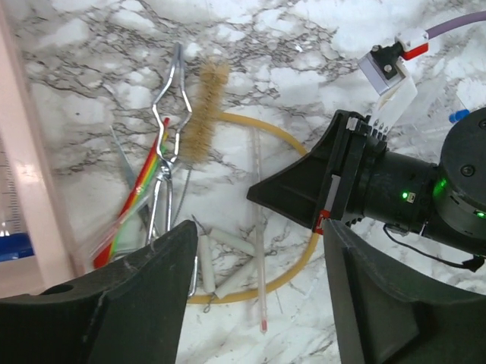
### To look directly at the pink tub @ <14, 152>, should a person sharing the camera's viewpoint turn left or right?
Left

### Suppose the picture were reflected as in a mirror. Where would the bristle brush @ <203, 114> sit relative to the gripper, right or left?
Right

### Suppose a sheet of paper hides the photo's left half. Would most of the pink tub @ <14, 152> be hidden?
Yes

